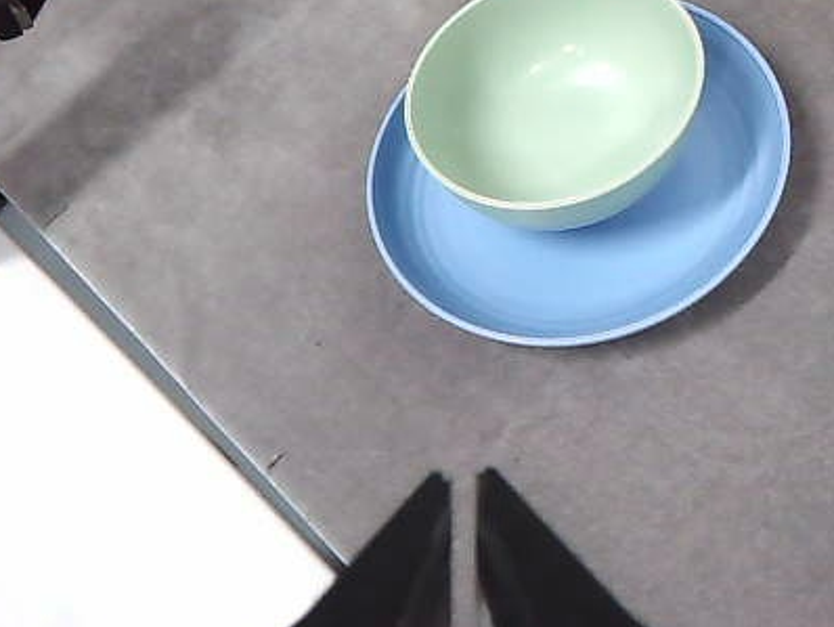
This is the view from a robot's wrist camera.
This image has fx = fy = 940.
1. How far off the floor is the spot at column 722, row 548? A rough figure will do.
Around 0 mm
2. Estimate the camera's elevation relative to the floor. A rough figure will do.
Around 385 mm
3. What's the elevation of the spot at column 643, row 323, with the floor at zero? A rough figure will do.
Around 17 mm
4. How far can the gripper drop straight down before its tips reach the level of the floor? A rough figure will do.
Around 267 mm
